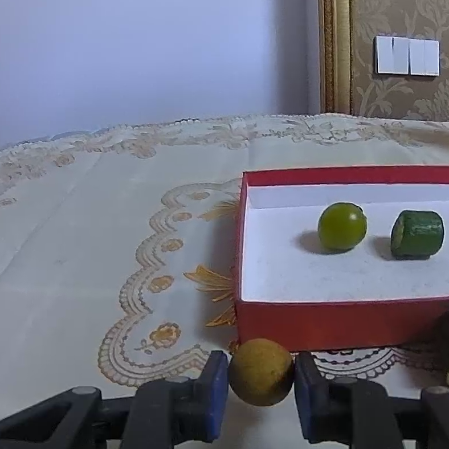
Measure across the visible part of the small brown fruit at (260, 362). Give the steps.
Real size ≈ 2.4 cm
Edges: (260, 338), (260, 406)
Size in the image = 406 − 338 = 68 px
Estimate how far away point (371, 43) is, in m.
0.855
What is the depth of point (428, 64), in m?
0.892
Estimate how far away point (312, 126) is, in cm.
63.0
